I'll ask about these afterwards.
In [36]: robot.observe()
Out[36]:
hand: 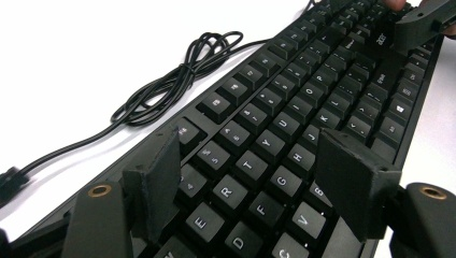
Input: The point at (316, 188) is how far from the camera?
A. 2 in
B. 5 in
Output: B.
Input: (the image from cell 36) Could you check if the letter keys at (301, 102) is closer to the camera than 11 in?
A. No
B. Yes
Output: B.
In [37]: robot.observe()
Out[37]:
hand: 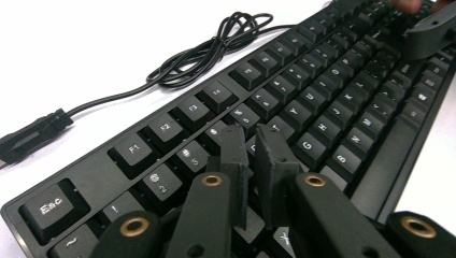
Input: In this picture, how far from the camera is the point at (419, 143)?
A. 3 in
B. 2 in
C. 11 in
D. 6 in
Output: D.
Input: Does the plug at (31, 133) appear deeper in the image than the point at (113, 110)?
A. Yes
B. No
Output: B.
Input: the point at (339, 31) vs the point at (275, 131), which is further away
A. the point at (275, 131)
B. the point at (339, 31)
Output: B.
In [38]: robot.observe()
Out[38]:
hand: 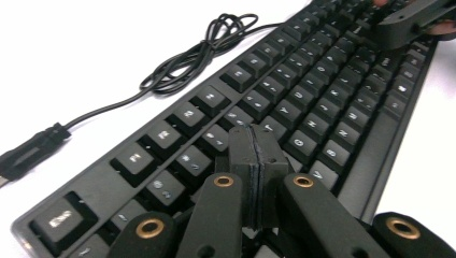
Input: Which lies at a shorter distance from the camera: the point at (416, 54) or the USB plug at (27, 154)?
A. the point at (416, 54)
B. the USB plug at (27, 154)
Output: B.
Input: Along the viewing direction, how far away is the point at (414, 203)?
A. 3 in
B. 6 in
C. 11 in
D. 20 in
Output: B.
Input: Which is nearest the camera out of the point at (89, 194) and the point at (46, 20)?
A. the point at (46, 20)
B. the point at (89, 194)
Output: B.
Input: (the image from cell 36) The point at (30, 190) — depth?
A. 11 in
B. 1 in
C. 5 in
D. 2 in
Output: C.
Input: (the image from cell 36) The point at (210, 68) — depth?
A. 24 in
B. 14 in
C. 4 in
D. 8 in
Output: D.
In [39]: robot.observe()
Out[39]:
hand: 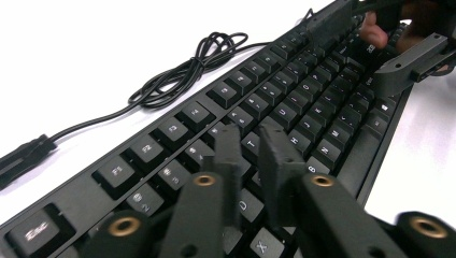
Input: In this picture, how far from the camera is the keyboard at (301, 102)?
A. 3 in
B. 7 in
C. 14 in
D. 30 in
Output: B.
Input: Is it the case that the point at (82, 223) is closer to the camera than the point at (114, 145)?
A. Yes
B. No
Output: A.
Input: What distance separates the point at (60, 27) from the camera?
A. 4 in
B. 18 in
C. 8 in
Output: C.
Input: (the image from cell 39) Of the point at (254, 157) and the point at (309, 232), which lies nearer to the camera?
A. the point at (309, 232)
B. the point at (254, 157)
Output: A.
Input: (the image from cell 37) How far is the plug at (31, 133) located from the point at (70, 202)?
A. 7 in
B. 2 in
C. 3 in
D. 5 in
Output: B.
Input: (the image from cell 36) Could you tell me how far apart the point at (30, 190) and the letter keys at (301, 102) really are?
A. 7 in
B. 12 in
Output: A.
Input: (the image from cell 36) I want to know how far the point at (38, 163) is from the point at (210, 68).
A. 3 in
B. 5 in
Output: B.
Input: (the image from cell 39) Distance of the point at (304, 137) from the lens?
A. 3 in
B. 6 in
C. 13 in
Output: B.
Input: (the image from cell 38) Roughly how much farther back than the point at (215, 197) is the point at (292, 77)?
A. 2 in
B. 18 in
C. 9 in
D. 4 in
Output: D.
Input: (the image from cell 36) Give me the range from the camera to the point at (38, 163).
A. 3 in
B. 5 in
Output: B.
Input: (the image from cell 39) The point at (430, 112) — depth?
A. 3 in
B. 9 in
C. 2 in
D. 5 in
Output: B.
